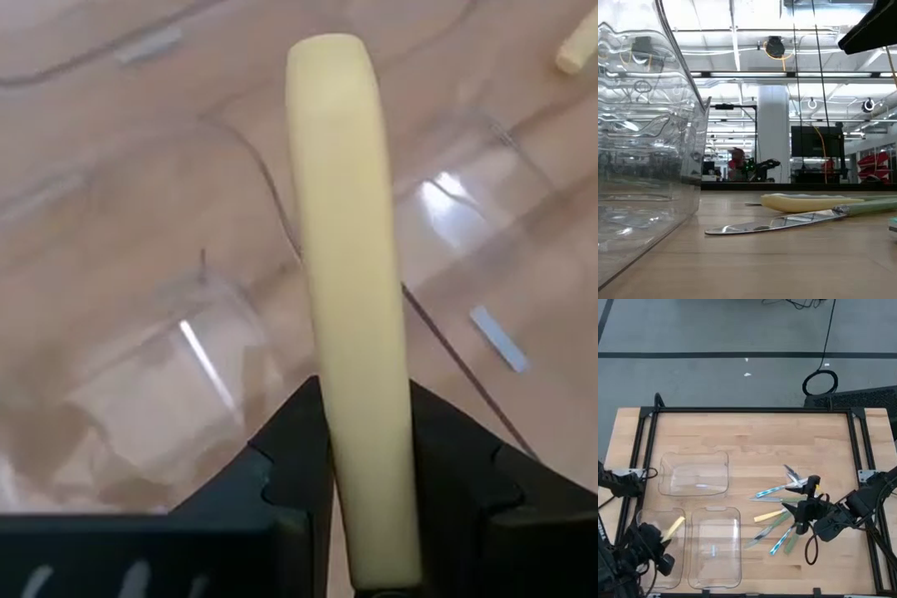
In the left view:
Question: Determine the distance from the yellow-handled utensil at (351, 283) to the surface at (155, 504). (Unit: centimeters)
Answer: About 19.8cm.

Question: Can you tell how far the yellow-handled utensil at (351, 283) is from the camera in centimeters?
Answer: About 7.5cm.

Question: From where this photo was taken, how far away is the surface at (344, 218) in centimeters?
Answer: About 7.4cm.

Question: Estimate depth: the surface at (306, 404). (Unit: centimeters)
Answer: About 8.6cm.

Question: Camera-to-surface at (200, 119) range in centimeters?
Answer: About 29.8cm.

